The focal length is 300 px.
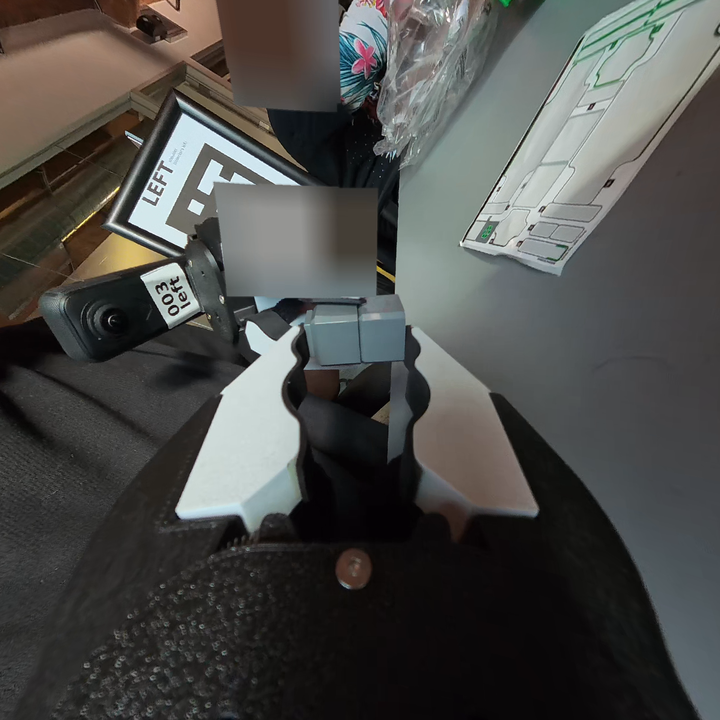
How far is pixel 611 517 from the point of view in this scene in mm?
100

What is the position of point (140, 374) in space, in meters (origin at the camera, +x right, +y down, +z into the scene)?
(-0.205, 0.013, 0.282)

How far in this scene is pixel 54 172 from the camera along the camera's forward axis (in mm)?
2475

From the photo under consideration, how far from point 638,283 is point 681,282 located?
0.01 metres

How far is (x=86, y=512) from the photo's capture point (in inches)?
7.28

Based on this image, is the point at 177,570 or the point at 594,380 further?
the point at 594,380

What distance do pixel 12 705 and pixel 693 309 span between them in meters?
0.29

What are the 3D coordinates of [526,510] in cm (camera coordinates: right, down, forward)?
(3.4, 3.1, 6.2)

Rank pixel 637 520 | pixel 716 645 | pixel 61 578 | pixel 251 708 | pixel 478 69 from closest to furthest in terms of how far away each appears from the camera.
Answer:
pixel 251 708 < pixel 716 645 < pixel 637 520 < pixel 61 578 < pixel 478 69

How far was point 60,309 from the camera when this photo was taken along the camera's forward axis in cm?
15.7

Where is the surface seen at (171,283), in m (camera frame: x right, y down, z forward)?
(-0.131, -0.053, 0.210)

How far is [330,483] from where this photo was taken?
0.784 feet

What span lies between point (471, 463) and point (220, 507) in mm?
56

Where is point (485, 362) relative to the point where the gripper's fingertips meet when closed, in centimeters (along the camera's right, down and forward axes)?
(7.5, 1.7, 2.6)

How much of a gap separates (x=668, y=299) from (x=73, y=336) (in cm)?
27.1

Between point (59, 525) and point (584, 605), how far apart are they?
25.2 cm

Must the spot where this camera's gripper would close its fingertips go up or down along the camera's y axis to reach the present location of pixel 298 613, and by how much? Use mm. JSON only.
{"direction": "down", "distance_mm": 53}

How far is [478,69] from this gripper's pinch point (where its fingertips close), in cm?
38.6

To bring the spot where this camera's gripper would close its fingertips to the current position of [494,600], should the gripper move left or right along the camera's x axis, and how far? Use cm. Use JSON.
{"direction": "right", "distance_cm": 2.1}

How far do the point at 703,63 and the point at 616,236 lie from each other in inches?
2.87

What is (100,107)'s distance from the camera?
2.23 meters

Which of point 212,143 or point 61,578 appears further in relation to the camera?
point 212,143

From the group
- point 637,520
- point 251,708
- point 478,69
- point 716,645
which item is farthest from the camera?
point 478,69

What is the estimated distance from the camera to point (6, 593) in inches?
5.75

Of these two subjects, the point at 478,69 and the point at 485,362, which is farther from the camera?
the point at 478,69

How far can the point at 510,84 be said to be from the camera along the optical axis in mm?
268

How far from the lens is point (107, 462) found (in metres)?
0.21
